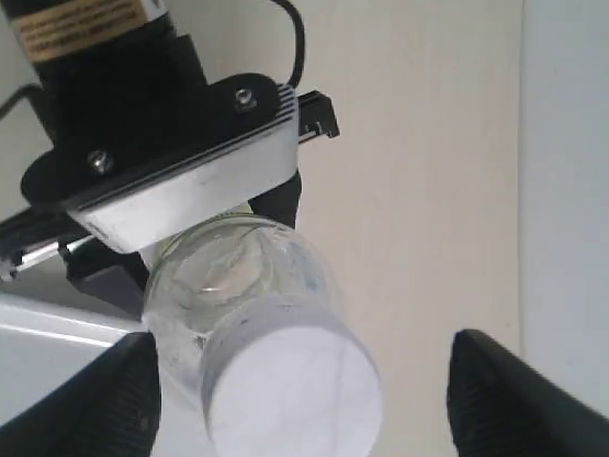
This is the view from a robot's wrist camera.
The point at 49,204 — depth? 15.4 cm, roughly.
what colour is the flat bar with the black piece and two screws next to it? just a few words silver grey
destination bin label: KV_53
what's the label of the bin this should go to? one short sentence it should go to the bin labelled KV_53.
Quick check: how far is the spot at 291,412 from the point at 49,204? approx 9.2 cm
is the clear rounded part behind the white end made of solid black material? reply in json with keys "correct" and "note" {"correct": false, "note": "the rounded part is see-through, not solid black"}
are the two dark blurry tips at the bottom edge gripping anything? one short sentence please no, they look open, with a gap on either side of the round thing between them.
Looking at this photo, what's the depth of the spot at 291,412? 11.7 cm, roughly.
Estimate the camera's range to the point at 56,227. The camera is 22.9 cm from the point at 56,227.
